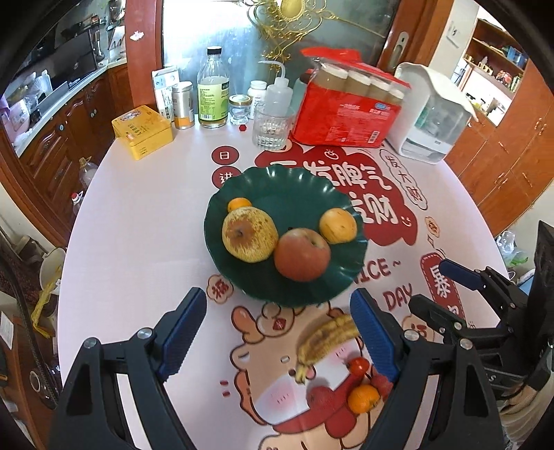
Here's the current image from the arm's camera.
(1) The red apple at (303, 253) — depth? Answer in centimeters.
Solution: 24.2 cm.
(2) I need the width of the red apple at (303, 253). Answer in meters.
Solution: 0.066 m.
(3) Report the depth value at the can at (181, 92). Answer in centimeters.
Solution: 35.8 cm.
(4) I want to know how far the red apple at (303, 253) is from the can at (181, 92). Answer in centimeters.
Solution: 42.5 cm.
